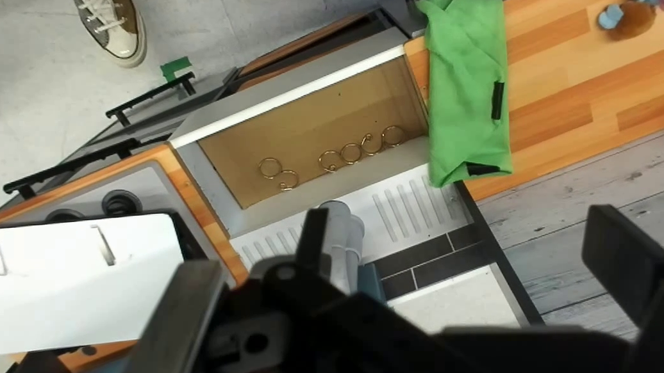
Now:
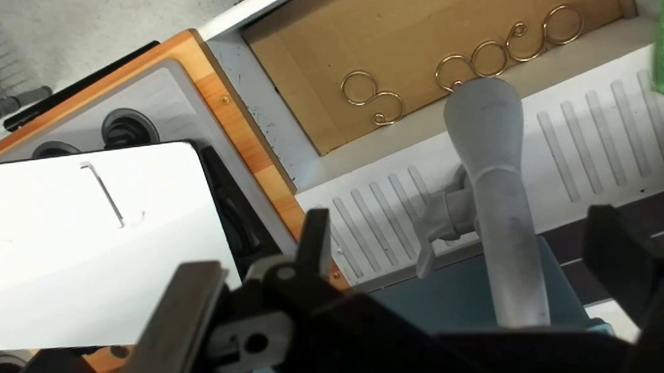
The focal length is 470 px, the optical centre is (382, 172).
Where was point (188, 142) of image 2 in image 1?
[166, 213]
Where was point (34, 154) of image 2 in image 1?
[48, 217]
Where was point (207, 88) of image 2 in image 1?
[176, 177]
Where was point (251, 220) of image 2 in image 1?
[200, 256]
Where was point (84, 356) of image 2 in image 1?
[63, 355]
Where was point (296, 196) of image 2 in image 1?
[230, 241]
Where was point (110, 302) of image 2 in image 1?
[96, 313]
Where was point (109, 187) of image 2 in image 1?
[108, 239]
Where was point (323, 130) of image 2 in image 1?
[245, 193]
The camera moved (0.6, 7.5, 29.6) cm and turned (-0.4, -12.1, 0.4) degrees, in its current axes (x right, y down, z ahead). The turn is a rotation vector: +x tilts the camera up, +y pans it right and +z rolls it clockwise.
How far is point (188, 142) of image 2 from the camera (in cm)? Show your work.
Same point in image 1: (166, 213)
Lens distortion: small
With the camera's turn undone = (166, 213) rotated by (0.4, 12.1, -0.4) degrees = (277, 208)
Parallax in x = 277 - 188 = 89 px
Pixels from centre = 277 - 382 = -105 px
Depth = (focal length × move right - pixels from centre × move ahead) / parallax = (470 × 0.6 - (-105) × 29.6) / 89 = (282 - (-3108)) / 89 = 3390 / 89 = 38.1 cm
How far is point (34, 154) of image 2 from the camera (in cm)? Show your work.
Same point in image 1: (48, 217)
Lens distortion: small
With the camera's turn undone = (48, 217) rotated by (0.4, 12.1, -0.4) degrees = (180, 211)
Parallax in x = 180 - 34 = 146 px
Pixels from centre = 180 - 382 = -202 px
Depth = (focal length × move right - pixels from centre × move ahead) / parallax = (470 × 0.6 - (-202) × 29.6) / 146 = (282 - (-5979.2)) / 146 = 6261.2 / 146 = 42.9 cm
